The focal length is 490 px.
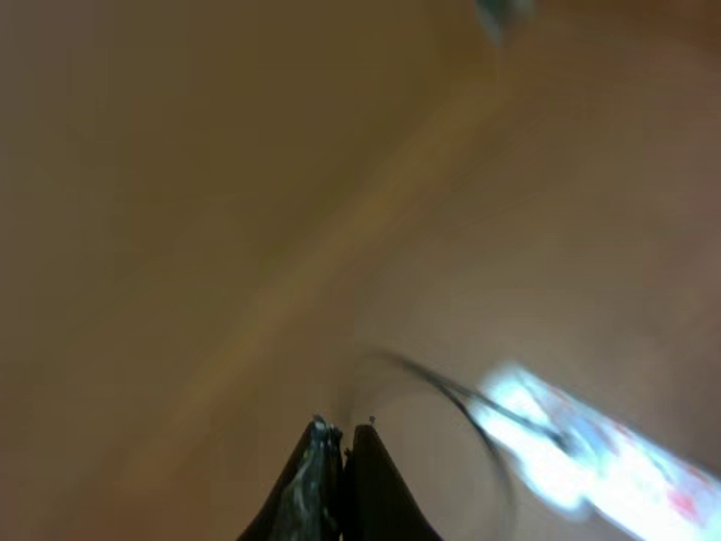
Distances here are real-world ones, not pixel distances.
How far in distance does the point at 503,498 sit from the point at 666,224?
0.989 ft

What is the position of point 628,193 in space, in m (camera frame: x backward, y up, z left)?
(-0.501, 0.079, -0.274)

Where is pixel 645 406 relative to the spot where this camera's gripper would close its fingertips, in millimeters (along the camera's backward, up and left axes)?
(-327, -82, -247)

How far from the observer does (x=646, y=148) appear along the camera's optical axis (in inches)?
20.05

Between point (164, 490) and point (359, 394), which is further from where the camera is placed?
point (164, 490)

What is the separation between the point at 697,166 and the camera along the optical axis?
478 millimetres

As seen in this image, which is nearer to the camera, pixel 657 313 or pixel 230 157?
pixel 657 313

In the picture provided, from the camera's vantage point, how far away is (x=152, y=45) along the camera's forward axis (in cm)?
42.7

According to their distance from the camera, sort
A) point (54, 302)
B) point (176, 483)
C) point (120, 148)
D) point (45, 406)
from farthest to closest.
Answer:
point (176, 483)
point (45, 406)
point (54, 302)
point (120, 148)

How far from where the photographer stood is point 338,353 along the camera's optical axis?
0.599 m

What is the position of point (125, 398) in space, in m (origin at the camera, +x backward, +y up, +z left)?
(-0.631, -0.168, 0.309)

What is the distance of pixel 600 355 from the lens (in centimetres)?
45.5

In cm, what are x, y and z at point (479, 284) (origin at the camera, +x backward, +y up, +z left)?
(-54.3, -1.6, -13.2)

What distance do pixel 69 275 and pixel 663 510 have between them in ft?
1.888

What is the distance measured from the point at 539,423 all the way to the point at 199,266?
1.346 ft

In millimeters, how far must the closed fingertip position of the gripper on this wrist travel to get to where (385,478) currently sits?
26

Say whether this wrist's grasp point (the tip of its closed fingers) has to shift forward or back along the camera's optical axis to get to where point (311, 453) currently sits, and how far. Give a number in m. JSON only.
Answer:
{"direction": "back", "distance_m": 0.017}

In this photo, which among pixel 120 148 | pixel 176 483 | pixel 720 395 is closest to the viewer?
pixel 720 395

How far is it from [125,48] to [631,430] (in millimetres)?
548

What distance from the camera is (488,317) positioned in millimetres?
523

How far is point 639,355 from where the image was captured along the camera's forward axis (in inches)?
17.32

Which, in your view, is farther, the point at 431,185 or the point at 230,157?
the point at 431,185

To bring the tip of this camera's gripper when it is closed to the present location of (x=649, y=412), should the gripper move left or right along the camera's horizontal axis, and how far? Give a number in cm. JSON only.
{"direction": "right", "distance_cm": 24.9}

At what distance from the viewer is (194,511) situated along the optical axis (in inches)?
24.19

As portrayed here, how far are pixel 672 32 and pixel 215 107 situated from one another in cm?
50.6

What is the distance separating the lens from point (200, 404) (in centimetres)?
68.0

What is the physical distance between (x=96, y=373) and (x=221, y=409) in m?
0.164
